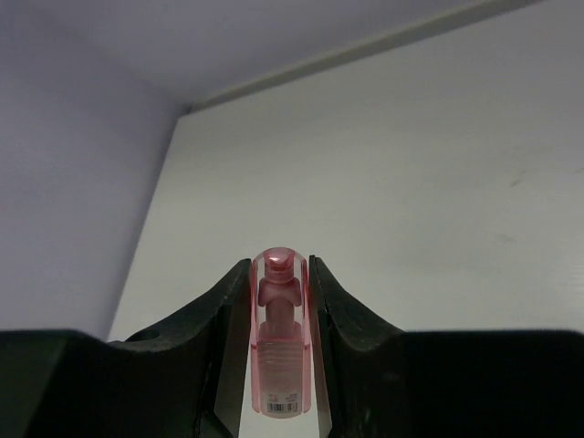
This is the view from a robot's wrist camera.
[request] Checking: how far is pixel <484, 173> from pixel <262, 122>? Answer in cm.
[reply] 35.2cm
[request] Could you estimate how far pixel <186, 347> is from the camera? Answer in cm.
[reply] 6.3cm
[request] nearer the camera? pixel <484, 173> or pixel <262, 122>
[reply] pixel <484, 173>
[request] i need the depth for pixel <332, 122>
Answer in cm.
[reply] 47.5cm
